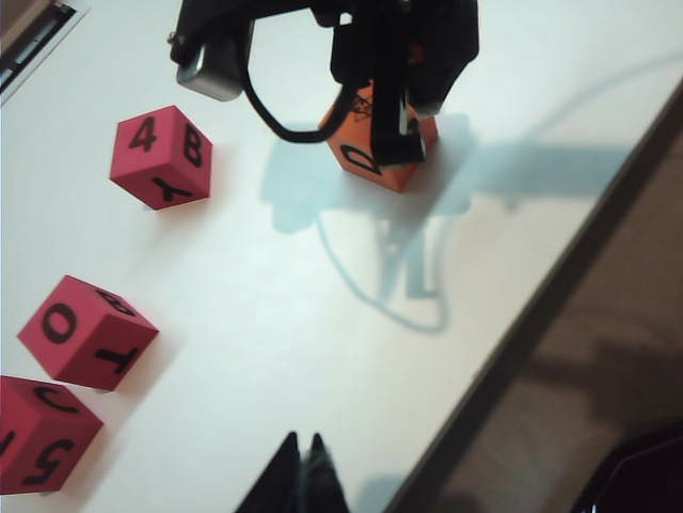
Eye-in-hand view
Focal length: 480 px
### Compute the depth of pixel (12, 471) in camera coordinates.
28.4 centimeters.

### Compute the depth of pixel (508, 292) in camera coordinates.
28.0 centimeters.

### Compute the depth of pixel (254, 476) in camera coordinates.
28.6 centimeters.

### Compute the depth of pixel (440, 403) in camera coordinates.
26.9 centimeters.

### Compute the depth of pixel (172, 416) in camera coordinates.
31.6 centimeters.

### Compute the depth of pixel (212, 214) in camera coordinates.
36.9 centimeters.

